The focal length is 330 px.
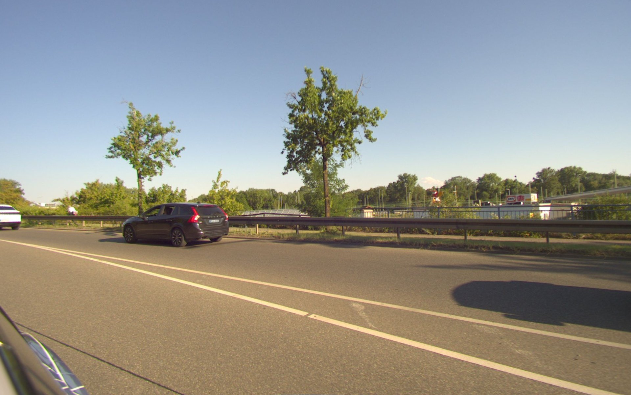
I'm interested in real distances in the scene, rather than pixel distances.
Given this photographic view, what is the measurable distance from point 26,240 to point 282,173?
11679mm

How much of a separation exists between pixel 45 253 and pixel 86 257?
2122mm

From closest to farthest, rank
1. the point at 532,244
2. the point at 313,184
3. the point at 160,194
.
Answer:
the point at 532,244
the point at 313,184
the point at 160,194

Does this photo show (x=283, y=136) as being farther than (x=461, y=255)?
Yes

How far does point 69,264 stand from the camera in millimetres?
8097

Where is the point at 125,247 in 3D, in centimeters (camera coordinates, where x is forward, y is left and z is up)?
(1137, 644, -172)

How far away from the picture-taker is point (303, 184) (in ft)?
59.2

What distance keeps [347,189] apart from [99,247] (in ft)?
36.0

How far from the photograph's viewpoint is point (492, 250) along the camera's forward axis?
8.55m

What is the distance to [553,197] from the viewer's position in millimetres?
32533

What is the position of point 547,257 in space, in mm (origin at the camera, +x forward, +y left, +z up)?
(7723, -5577, -1407)

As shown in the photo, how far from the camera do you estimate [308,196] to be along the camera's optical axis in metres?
17.2

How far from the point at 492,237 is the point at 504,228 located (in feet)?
12.6

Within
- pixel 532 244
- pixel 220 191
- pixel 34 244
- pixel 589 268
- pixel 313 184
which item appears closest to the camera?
pixel 589 268

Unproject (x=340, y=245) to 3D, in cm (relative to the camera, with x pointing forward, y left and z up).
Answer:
(1074, -97, -156)

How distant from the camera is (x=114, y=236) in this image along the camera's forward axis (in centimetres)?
1580

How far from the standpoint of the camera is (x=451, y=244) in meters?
9.25

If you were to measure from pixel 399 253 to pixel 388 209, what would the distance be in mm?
5893

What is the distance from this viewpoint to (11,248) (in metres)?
11.6

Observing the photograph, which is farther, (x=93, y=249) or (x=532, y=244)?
(x=93, y=249)

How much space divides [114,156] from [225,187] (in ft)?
22.0

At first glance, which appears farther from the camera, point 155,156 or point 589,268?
point 155,156

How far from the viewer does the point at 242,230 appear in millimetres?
10477
